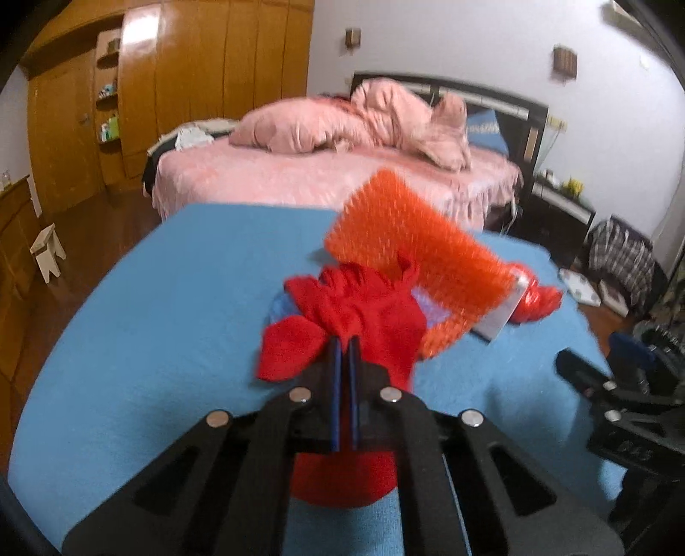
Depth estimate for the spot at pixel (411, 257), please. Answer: 7.4 inches
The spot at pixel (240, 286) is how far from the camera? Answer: 8.9 inches
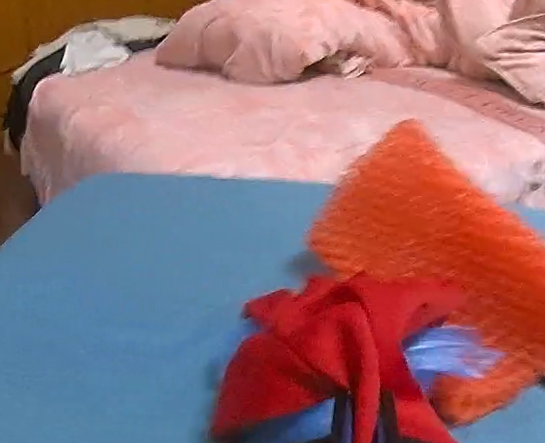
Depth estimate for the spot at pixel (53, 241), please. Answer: 13.8 inches
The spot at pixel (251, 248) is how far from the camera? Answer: 12.7 inches
